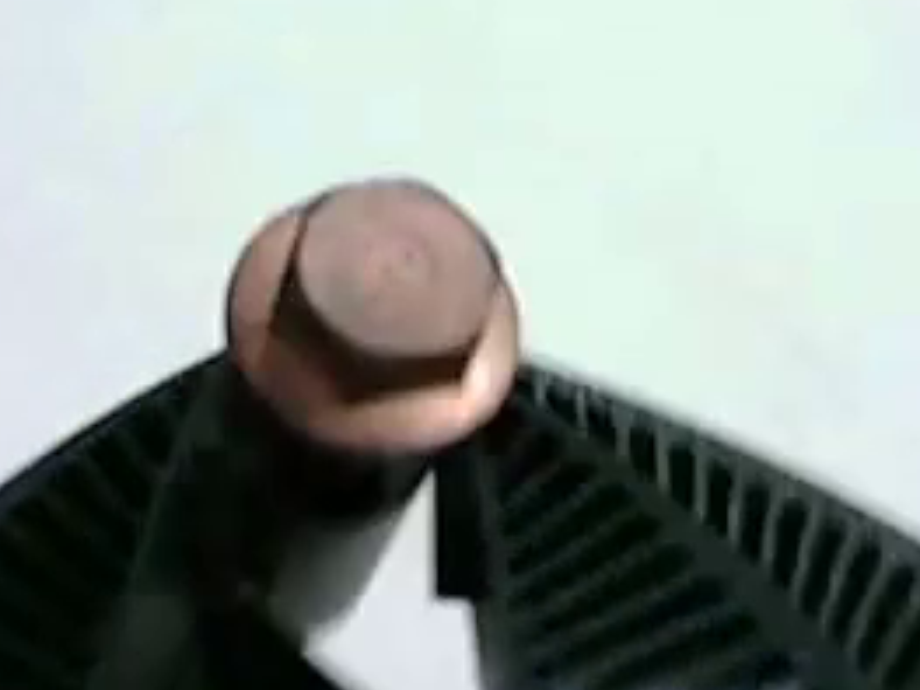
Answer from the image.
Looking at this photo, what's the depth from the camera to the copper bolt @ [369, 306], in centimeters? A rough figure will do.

Its depth is about 12 centimeters.

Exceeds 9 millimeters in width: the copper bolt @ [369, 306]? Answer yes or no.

yes

